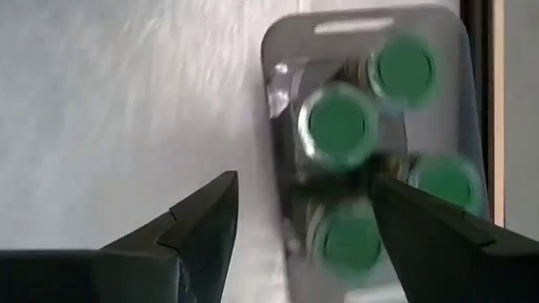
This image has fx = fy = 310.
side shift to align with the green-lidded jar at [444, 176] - 6.6 cm to the right
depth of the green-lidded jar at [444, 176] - 14.0 cm
